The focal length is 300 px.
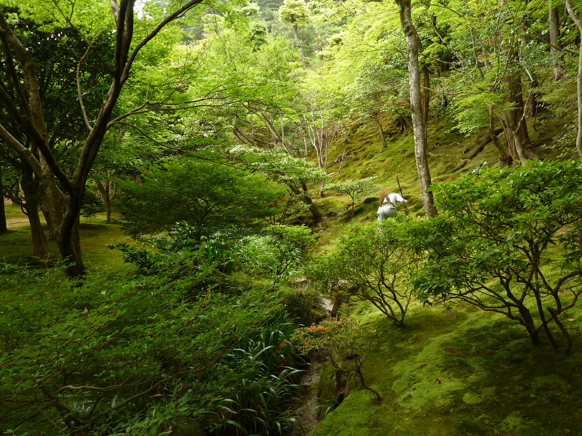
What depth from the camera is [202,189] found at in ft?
22.1

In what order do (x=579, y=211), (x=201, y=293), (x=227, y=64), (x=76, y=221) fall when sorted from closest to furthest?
(x=579, y=211)
(x=201, y=293)
(x=76, y=221)
(x=227, y=64)

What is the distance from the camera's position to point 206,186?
671 centimetres

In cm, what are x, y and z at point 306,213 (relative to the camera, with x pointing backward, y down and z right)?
(-1442, -24, 75)

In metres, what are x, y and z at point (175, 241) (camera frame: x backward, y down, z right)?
(-6.42, 0.51, -2.49)

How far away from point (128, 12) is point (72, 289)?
9.69 ft

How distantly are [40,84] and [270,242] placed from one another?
6391 millimetres

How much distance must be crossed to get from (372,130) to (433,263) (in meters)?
18.9

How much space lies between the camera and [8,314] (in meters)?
1.92

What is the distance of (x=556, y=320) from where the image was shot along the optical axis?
2.46m

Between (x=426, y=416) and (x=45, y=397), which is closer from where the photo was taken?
(x=45, y=397)

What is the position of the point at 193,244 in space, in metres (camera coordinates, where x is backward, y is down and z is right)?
(-6.50, 0.59, -2.13)

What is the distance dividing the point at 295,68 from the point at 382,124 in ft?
24.9

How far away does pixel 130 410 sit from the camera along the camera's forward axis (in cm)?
289

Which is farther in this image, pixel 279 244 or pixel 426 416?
pixel 279 244

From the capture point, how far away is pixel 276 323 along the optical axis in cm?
531

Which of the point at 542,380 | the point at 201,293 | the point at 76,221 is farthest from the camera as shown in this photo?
the point at 76,221

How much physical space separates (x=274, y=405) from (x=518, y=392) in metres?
2.73

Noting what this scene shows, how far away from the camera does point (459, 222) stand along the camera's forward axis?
2.59 metres

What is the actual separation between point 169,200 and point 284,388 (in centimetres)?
488

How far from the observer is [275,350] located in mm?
4699

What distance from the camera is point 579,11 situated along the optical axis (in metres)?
5.46

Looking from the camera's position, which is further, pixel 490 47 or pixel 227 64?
pixel 490 47
